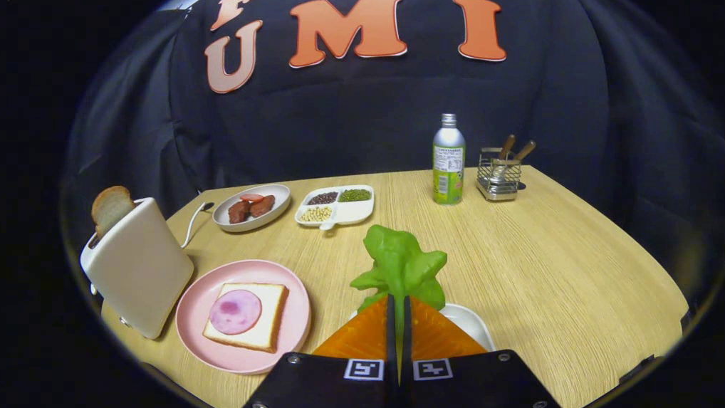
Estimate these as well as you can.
Tell me if the green-and-silver bottle at pixel column 449, row 161 is nearer to the camera than 30 inches.
1: No 2: Yes
Answer:
2
what depth is the wooden table at pixel column 565, row 270 at
1: 15.8 inches 2: 8.7 inches
Answer:
2
how about pixel column 495, row 187, is it farther than 24 inches from the camera
1: No 2: Yes
Answer:
1
